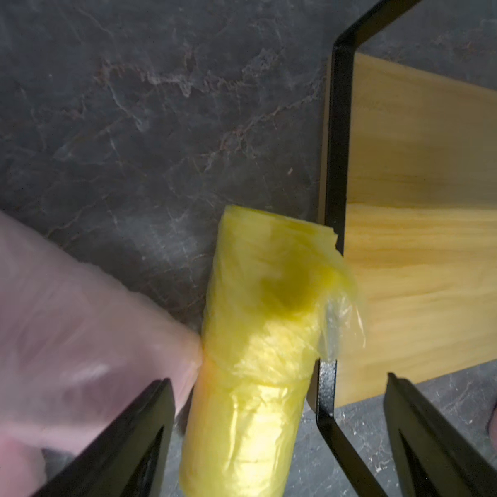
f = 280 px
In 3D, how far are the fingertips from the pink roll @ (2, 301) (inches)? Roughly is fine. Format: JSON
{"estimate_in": 3}
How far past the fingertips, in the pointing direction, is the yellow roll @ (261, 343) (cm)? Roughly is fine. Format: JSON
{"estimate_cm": 2}
